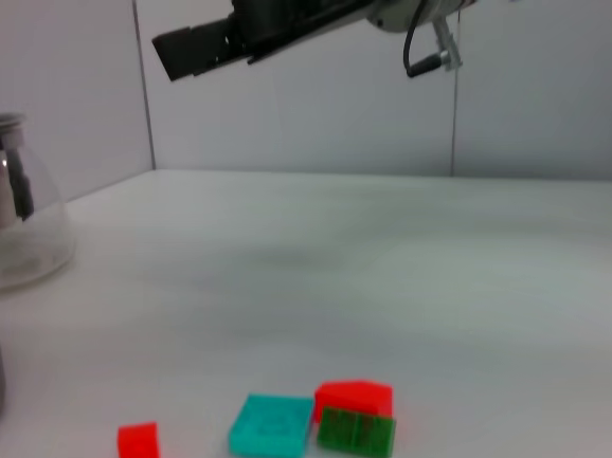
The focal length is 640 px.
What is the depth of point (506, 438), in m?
0.28
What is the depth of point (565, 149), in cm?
75.9
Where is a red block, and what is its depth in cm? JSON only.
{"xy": [138, 441], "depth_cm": 26.6}
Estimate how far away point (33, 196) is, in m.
0.47
